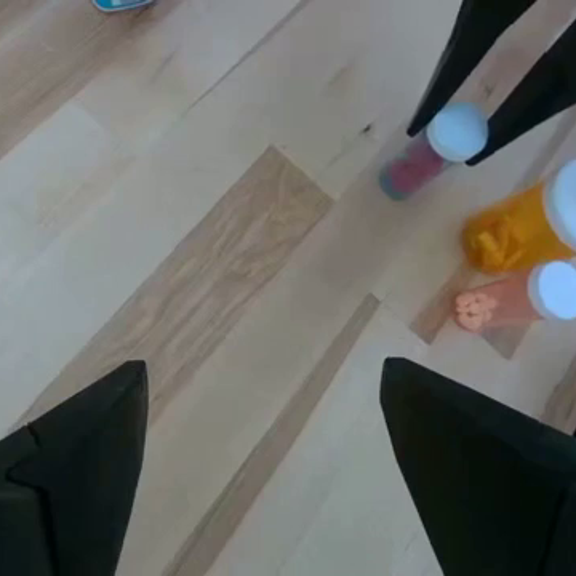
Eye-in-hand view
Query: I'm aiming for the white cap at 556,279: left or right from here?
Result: Right.
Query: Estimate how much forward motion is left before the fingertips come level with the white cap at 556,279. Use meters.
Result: 0.119 m.
